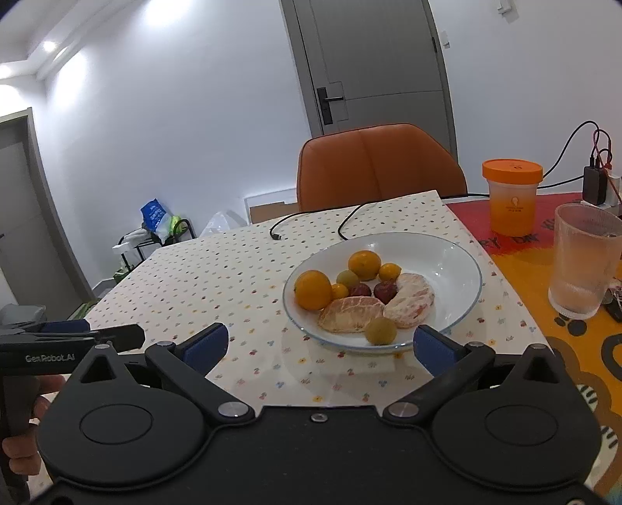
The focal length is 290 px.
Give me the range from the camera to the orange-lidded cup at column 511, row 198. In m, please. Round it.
0.35
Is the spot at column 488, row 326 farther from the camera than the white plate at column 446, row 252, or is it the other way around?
white plate at column 446, row 252
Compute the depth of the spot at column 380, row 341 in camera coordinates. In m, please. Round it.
0.24
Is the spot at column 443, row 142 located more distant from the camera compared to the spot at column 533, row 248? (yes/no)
yes
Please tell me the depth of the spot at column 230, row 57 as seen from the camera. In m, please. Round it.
1.45
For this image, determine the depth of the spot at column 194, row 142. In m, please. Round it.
1.72
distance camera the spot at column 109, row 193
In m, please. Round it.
1.91
